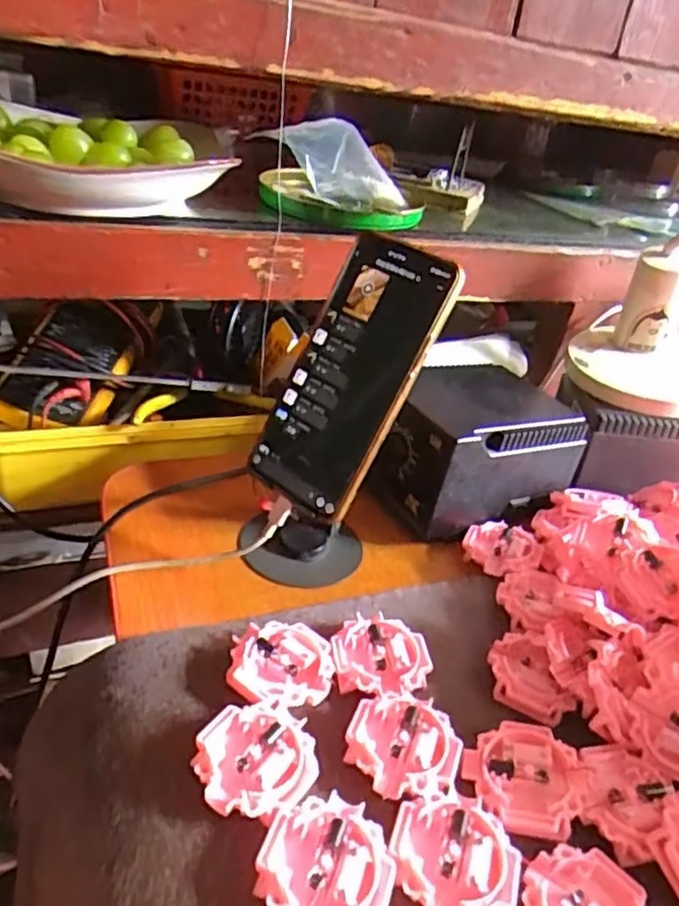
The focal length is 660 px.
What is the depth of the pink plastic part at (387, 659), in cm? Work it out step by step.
Opposite edges: (332, 655), (430, 655)
Actual size across the view ~ 5.4 cm
Apparent size = 430 - 332 = 98 px
Distance from the camera = focal length * actual size / apparent size = 660 * 5.4 / 98 = 36.4 cm
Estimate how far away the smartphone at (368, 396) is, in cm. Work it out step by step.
Opposite edges: (418, 248), (290, 500)
Actual size across the view ~ 16.8 cm
Apparent size = sqrt((418 - 290)**2 + (500 - 248)**2) = 283 px
Distance from the camera = focal length * actual size / apparent size = 660 * 16.8 / 283 = 39.2 cm
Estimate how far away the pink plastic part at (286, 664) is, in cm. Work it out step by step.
Opposite edges: (226, 673), (334, 673)
Actual size across the view ~ 5.6 cm
Apparent size = 334 - 226 = 108 px
Distance from the camera = focal length * actual size / apparent size = 660 * 5.6 / 108 = 34.2 cm
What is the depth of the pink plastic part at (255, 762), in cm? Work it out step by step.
Opposite edges: (191, 763), (318, 763)
Actual size across the view ~ 5.8 cm
Apparent size = 318 - 191 = 127 px
Distance from the camera = focal length * actual size / apparent size = 660 * 5.8 / 127 = 30.1 cm
